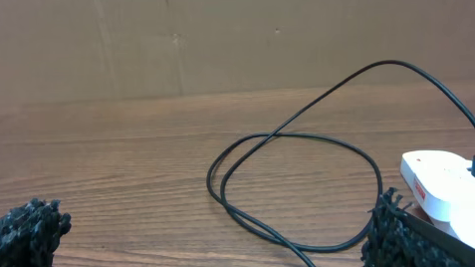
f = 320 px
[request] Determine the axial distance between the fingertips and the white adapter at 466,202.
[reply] 13.5 centimetres
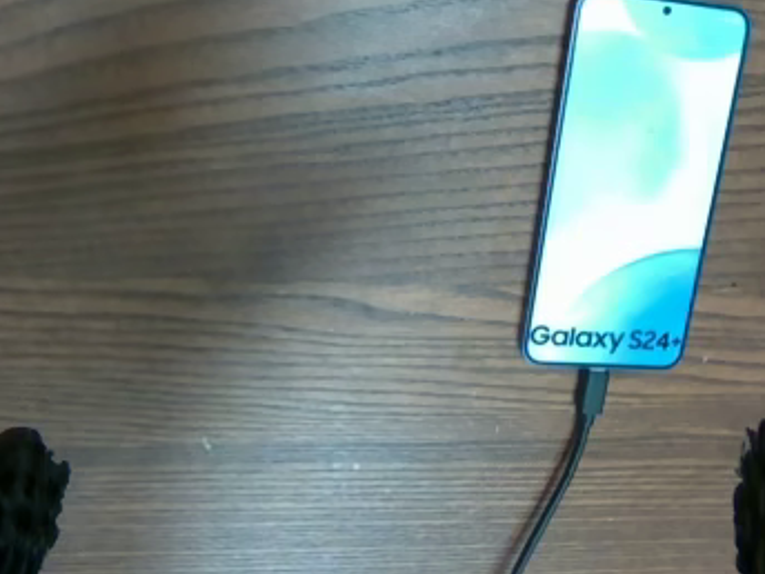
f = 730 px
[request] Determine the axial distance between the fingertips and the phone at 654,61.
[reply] 21.7 centimetres
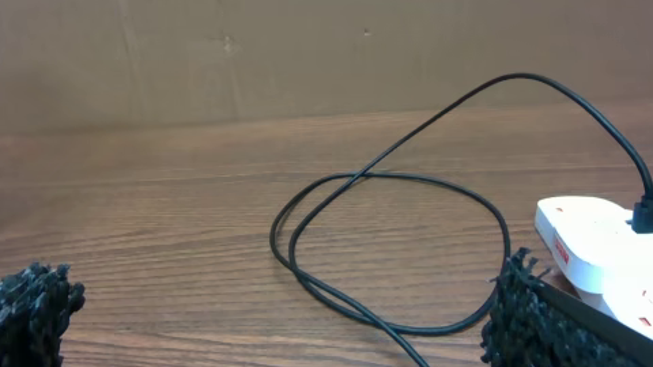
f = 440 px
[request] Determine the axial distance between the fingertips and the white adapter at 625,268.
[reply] 13.5 centimetres
